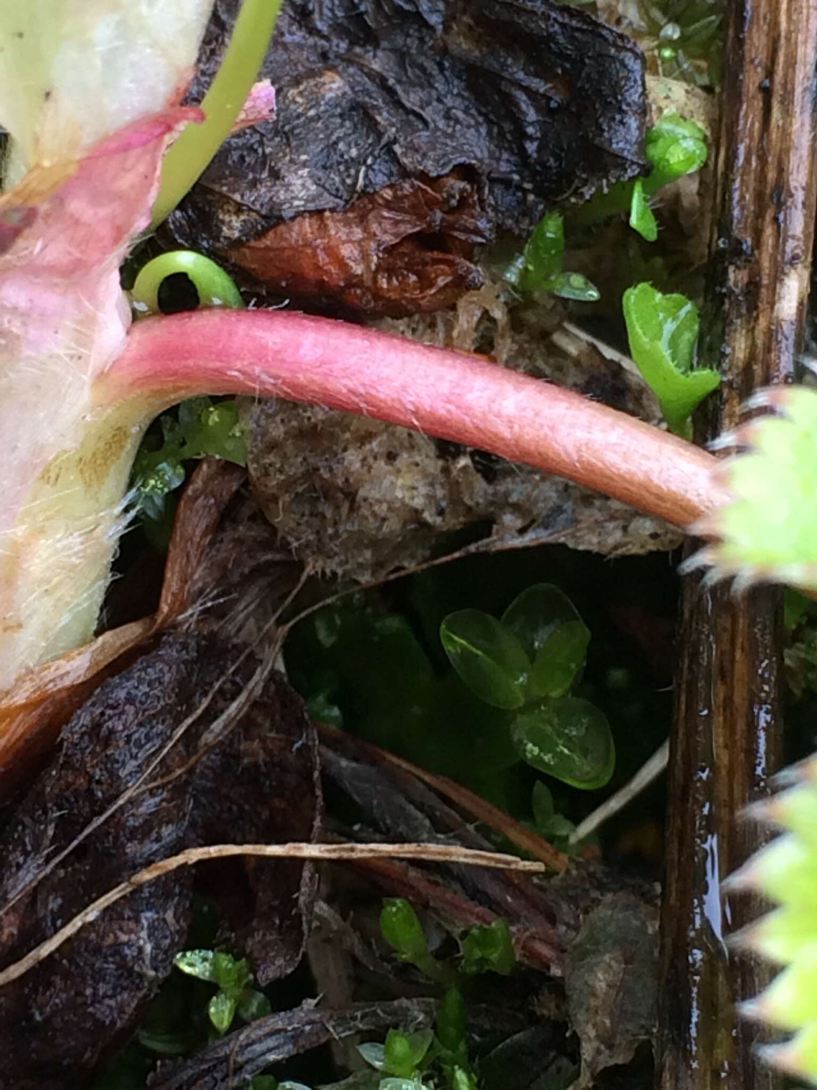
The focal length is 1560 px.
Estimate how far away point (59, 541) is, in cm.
5.2
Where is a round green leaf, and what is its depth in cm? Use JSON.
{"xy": [566, 741], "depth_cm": 5.9}
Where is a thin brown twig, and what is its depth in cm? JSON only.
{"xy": [469, 803], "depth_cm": 6.0}
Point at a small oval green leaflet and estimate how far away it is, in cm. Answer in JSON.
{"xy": [668, 351], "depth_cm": 5.4}
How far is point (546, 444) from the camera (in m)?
0.049
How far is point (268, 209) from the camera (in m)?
0.053
